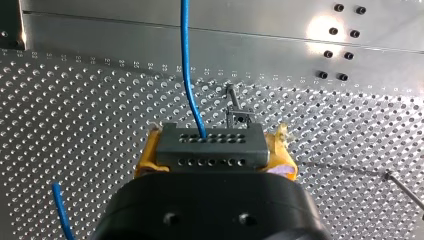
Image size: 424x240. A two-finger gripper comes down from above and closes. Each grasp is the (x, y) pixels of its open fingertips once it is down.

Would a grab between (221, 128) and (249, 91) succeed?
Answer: Yes

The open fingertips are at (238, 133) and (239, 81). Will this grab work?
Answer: Yes

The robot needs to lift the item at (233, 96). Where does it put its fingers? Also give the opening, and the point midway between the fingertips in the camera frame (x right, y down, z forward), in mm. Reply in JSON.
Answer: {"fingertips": [[216, 115], [257, 102]], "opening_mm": 58, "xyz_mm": [36, -20, 404]}

